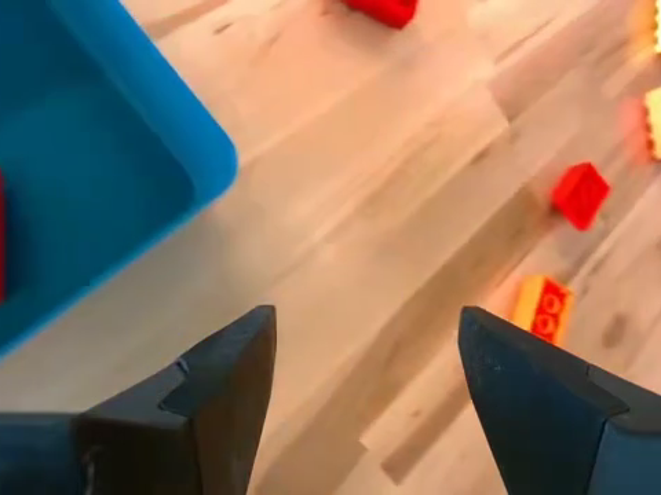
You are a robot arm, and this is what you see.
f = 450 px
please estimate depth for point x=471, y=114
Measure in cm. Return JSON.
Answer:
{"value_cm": 34.5}
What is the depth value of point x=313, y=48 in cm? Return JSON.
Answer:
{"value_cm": 30.1}
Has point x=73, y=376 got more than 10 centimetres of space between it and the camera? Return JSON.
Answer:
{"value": true}
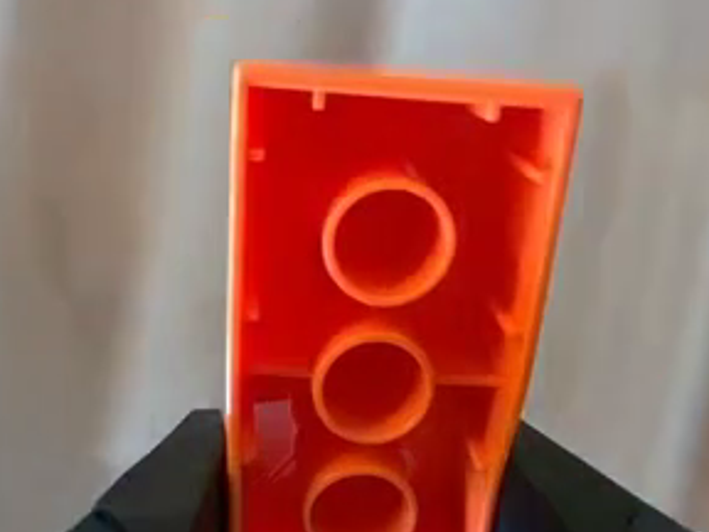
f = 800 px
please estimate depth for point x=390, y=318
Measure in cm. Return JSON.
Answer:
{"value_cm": 8.5}
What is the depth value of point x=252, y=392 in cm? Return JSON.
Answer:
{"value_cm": 8.6}
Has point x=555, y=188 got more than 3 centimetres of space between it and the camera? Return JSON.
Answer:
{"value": true}
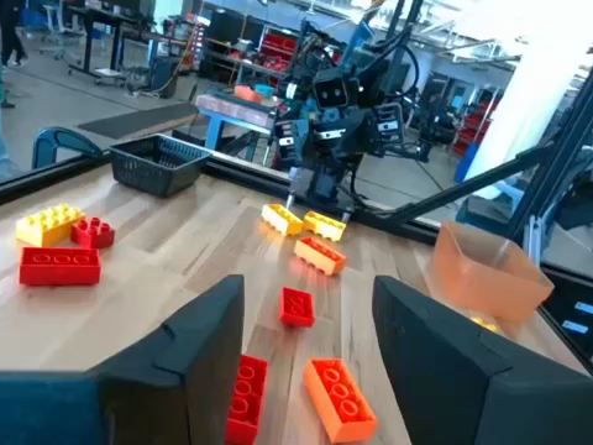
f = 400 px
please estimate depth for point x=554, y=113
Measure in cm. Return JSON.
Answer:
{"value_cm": 379.2}
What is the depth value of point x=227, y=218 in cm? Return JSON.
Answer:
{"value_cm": 60.9}
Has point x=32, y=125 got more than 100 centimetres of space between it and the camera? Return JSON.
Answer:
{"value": true}
